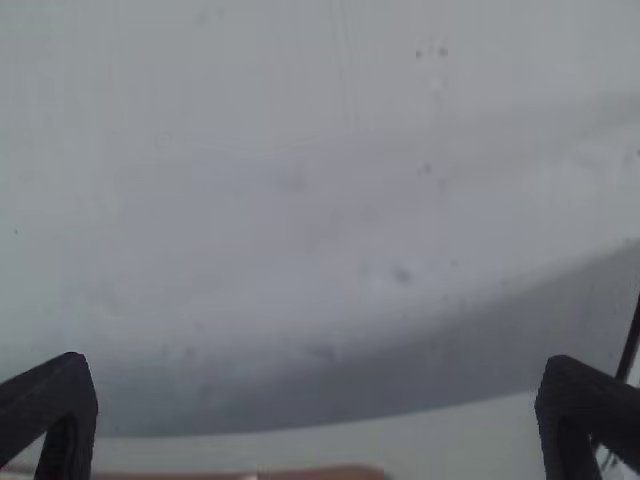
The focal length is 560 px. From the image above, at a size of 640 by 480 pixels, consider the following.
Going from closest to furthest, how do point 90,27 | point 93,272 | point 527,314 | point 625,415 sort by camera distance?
point 625,415, point 90,27, point 93,272, point 527,314

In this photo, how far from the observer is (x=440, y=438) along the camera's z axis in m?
0.520

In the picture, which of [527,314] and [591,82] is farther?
[527,314]

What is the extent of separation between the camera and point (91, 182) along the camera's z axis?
2.164 ft

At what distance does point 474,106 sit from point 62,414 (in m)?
0.643

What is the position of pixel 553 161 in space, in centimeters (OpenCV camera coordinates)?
(30.9, -12.5, 68.9)

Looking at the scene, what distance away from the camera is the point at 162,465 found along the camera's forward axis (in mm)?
516

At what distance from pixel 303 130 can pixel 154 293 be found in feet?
1.049

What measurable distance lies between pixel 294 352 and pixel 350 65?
44.0 centimetres

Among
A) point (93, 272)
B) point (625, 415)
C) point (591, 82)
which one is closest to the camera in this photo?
point (625, 415)

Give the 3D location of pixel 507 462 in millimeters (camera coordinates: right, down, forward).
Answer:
(176, 206, 477)

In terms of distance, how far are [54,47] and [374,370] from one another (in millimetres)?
683

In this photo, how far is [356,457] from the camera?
509 mm

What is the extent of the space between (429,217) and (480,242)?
0.089 m

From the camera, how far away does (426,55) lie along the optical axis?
0.610 meters

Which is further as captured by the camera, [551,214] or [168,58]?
[551,214]

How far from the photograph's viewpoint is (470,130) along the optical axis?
662 mm

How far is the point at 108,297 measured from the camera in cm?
75.7

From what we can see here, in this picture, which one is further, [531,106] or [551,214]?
[551,214]

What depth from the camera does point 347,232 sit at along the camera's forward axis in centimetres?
72.7

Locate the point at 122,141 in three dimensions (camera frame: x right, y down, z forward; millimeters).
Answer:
(-256, -139, 636)

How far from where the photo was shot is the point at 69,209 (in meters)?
0.676

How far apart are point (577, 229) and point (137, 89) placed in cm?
64.2
